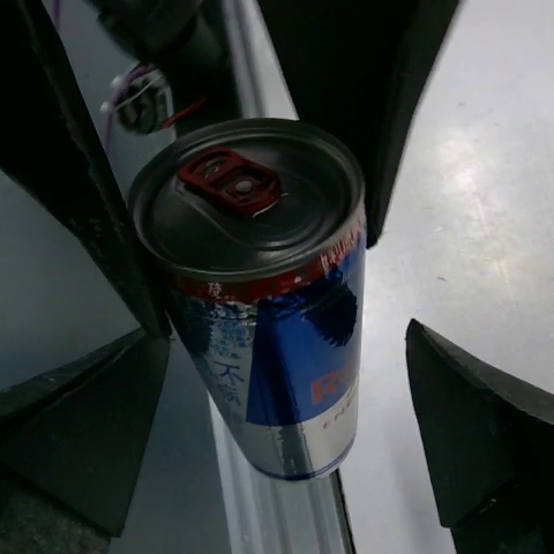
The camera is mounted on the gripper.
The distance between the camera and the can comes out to 9.2 cm.
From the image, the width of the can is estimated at 4.4 cm.
